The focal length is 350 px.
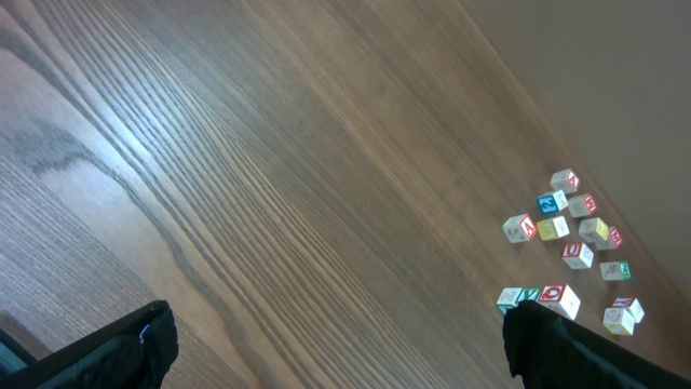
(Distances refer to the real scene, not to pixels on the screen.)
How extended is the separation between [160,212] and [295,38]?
0.264m

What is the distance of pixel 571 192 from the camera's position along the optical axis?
24.59 inches

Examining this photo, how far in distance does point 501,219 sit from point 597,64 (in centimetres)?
30.1

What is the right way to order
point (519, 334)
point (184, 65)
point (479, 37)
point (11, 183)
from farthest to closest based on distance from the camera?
point (479, 37) > point (184, 65) > point (11, 183) > point (519, 334)

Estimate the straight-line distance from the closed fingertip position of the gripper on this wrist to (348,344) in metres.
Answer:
0.297

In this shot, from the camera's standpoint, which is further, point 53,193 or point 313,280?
point 313,280

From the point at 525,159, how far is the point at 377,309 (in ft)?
1.251

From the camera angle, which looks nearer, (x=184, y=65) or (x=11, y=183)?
(x=11, y=183)

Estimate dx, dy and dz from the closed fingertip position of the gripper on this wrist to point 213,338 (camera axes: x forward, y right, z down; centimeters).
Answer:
(21.6, -11.9, 9.5)

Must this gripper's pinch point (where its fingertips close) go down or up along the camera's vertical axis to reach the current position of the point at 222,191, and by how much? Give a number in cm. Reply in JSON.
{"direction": "up", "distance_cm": 3.7}

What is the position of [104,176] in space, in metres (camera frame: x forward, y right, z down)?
(0.305, -0.213, -0.016)

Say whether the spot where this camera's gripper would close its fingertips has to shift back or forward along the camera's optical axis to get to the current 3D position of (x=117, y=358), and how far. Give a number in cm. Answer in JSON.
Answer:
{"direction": "back", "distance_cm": 2.4}

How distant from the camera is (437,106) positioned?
1.716 feet

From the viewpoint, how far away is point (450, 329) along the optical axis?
1.411ft

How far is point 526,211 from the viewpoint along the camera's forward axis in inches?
21.86

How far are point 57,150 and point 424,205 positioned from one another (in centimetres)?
39.0

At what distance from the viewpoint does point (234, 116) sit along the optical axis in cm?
37.4

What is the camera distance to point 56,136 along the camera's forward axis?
297mm

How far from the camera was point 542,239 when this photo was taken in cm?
55.3

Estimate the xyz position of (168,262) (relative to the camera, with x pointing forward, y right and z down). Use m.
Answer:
(0.311, -0.159, 0.060)

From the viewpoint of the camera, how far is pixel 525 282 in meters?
0.510

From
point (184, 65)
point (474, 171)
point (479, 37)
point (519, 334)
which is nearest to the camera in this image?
point (519, 334)

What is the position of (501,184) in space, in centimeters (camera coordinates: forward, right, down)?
(54.3, 24.0, -1.7)

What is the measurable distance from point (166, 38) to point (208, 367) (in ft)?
1.070

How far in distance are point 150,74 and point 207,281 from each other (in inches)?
8.34

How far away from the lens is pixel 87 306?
277 mm

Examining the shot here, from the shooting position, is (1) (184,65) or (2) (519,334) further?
(1) (184,65)
